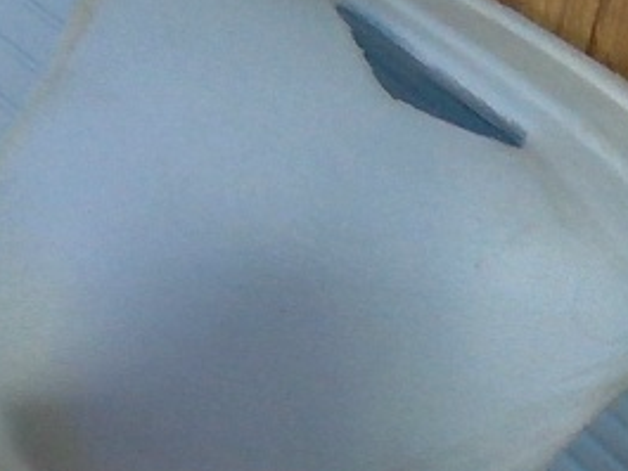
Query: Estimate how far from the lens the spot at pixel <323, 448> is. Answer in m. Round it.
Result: Somewhere near 0.11 m.
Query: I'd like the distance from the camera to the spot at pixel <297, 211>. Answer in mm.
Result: Looks like 111 mm.
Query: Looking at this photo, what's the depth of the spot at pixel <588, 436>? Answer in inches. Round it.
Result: 6 in from the camera.
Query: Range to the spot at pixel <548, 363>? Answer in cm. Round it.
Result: Close to 11 cm.
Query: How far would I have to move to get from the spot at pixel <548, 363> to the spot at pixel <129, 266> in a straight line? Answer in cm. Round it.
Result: It comes to 5 cm.
